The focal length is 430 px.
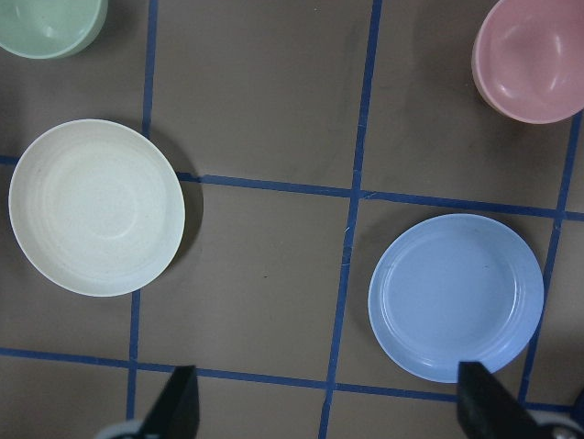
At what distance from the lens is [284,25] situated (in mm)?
473

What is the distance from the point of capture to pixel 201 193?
0.50 meters

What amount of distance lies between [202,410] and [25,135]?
1.298 feet

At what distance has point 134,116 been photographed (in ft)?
1.61

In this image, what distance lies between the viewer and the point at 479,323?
0.51 meters

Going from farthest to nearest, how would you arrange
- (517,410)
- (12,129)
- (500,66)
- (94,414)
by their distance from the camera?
(94,414)
(12,129)
(500,66)
(517,410)

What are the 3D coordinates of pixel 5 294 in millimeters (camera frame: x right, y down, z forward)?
(-353, 92, 525)

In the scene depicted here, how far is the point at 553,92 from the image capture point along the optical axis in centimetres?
45.7

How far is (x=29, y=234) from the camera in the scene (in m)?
0.49

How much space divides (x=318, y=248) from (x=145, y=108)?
25.7cm

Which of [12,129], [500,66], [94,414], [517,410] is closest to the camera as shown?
[517,410]

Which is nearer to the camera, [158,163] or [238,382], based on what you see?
[158,163]

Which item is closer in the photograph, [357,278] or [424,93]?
[424,93]

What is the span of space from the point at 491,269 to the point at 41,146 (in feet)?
1.75

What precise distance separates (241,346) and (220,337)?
2.8 centimetres

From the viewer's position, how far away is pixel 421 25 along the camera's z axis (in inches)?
18.48

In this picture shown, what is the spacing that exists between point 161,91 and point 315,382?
394mm

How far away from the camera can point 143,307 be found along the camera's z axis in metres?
0.52

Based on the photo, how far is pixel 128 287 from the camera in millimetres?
496

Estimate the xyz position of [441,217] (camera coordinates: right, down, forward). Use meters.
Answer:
(0.168, -0.003, 0.480)

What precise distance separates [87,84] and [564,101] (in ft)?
1.71

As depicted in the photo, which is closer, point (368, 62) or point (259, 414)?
point (368, 62)

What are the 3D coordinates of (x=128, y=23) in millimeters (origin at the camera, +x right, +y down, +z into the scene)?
(-182, -218, 475)
